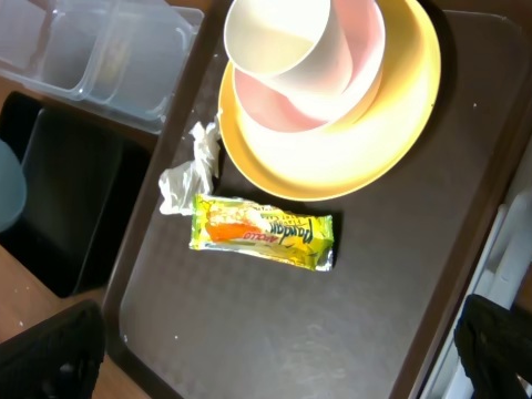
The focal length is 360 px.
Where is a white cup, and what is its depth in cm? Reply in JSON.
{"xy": [284, 33], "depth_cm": 23.1}
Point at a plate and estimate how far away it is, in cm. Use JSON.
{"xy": [314, 165], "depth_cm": 29.4}
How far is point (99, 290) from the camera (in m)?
0.399
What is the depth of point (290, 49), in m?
0.226
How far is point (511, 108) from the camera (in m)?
0.233
